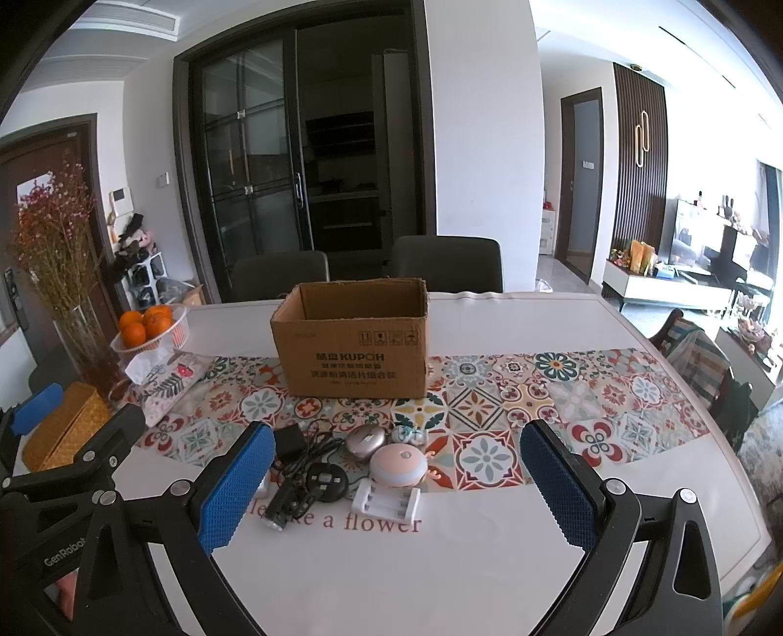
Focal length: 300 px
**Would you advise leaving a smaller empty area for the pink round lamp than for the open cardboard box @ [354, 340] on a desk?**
Yes.

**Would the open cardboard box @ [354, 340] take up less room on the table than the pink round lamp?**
No.

